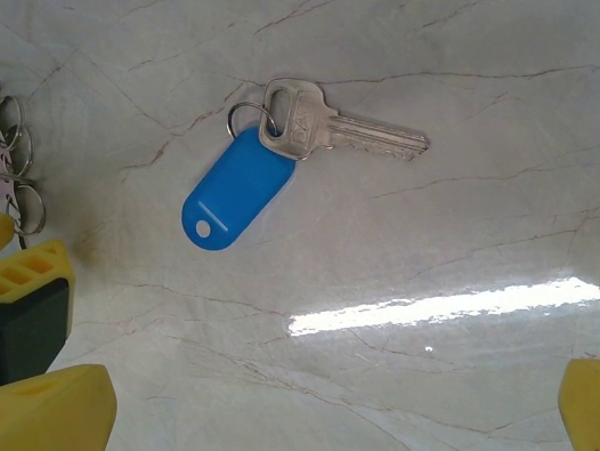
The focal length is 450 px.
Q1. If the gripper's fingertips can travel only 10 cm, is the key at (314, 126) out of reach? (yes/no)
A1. no

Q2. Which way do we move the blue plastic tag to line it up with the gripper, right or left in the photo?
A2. right

